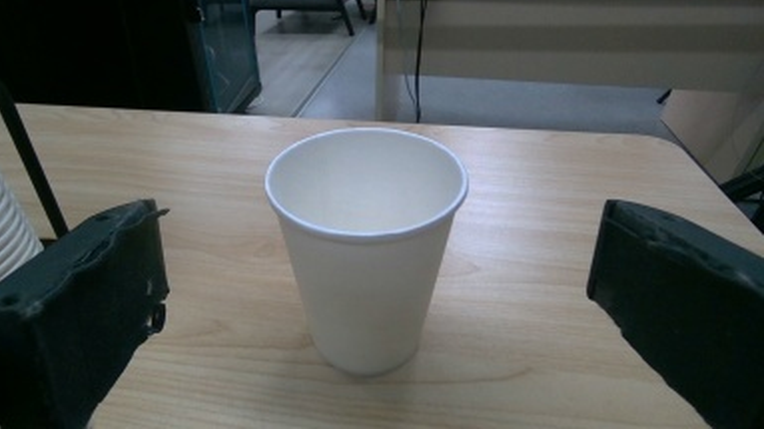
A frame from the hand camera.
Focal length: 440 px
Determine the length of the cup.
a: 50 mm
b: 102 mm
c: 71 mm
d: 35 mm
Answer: b
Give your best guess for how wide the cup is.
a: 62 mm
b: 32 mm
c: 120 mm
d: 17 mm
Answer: a
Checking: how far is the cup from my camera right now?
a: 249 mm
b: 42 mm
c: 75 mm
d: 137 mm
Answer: d
